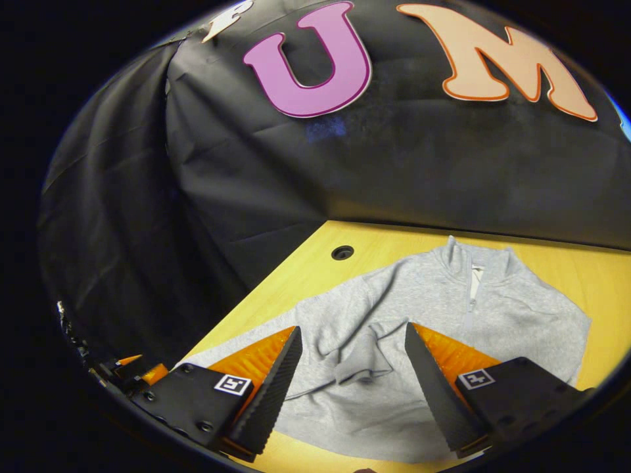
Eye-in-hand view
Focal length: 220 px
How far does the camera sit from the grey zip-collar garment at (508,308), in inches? That's 7.9 in.
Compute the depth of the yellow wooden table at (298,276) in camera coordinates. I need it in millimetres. It's about 501 mm away.
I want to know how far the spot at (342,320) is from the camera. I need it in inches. It's roughly 12.3 in from the lens.
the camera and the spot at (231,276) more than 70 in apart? No.
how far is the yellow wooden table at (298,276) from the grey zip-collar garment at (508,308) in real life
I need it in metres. The distance is about 0.447 m.
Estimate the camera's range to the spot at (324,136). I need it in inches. The spot at (324,136) sits about 16.5 in away.
